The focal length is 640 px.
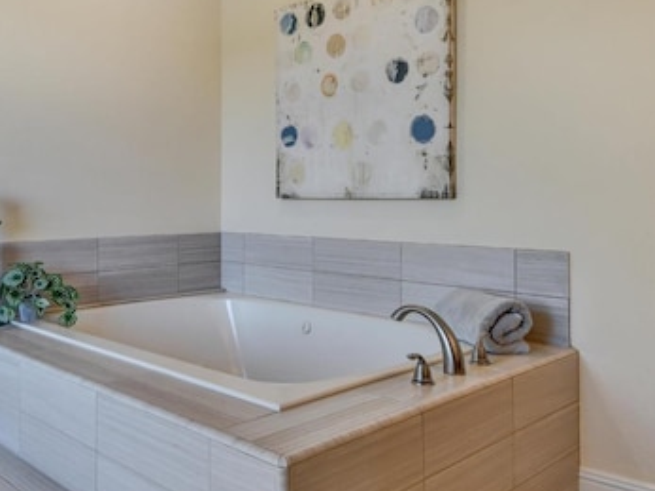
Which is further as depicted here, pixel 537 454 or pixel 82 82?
pixel 82 82

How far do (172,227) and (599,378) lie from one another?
1.93m

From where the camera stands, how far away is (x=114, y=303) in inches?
114

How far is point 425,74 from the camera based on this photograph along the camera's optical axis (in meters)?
2.51

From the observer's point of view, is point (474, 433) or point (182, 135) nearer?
point (474, 433)

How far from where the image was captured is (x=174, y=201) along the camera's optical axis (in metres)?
3.15

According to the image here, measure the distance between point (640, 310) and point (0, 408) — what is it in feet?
6.76

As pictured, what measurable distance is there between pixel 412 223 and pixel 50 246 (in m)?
1.53

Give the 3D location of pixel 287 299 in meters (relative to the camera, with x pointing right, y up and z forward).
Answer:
(-0.20, -0.25, 3.06)

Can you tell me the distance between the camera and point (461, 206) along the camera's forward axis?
251 cm

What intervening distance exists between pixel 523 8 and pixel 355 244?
43.8 inches

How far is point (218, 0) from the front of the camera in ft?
10.8

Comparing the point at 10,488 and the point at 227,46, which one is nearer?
the point at 10,488

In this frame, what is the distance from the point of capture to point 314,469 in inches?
50.9

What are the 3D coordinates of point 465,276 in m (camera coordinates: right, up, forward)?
(0.50, -0.11, 2.50)

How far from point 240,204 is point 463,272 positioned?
127 centimetres

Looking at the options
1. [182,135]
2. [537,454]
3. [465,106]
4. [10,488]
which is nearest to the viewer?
[10,488]

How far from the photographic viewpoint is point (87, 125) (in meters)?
2.75

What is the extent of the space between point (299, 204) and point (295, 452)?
1856 millimetres

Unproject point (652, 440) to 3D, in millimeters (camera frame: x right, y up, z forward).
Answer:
(968, -586, 2189)

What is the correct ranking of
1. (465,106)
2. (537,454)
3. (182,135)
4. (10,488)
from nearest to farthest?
(10,488) → (537,454) → (465,106) → (182,135)

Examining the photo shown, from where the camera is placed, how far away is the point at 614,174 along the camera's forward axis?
85.6 inches

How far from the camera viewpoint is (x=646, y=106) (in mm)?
2110
